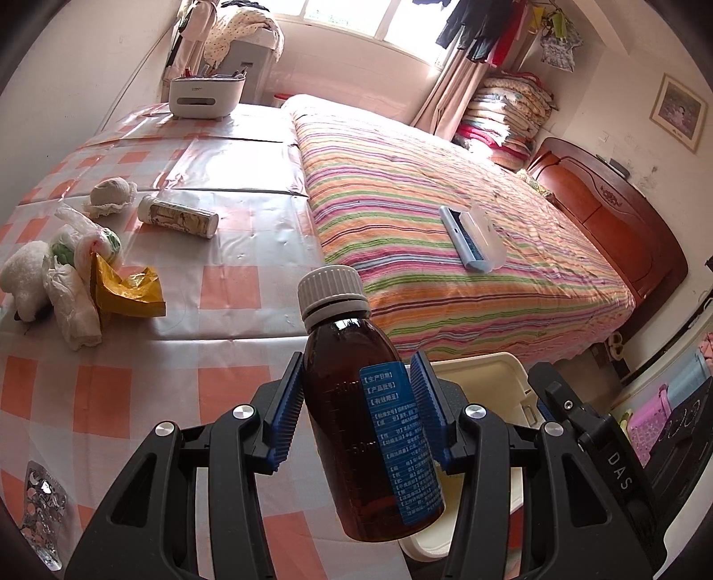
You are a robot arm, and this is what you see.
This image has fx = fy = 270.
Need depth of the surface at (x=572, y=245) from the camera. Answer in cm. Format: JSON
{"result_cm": 98.7}
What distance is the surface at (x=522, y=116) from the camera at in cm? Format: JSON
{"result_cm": 181.8}
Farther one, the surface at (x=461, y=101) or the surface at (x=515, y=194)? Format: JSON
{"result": "surface at (x=461, y=101)"}
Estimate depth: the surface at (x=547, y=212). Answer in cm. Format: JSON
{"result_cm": 128.4}
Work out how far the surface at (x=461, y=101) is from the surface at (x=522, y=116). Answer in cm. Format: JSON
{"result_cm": 63.2}
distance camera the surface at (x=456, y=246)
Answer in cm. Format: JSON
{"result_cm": 41.7}
